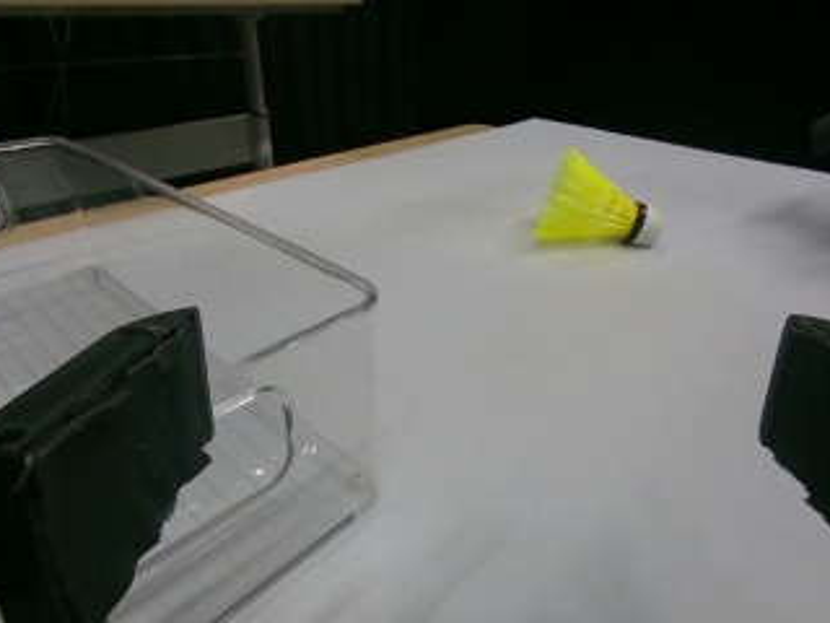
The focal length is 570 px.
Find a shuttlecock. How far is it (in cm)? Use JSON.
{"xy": [592, 214], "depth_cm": 36.6}
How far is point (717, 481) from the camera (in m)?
0.203
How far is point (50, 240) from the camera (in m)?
0.365
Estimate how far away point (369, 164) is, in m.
0.535
